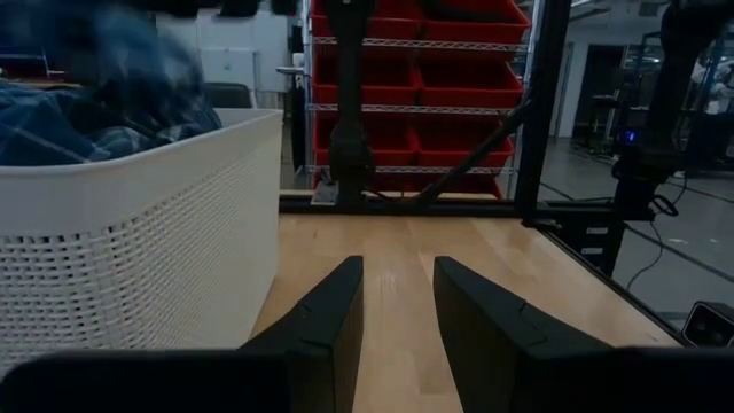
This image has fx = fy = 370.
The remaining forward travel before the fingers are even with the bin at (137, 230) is 0.043 m.
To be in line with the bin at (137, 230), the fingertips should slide 0.106 m left.
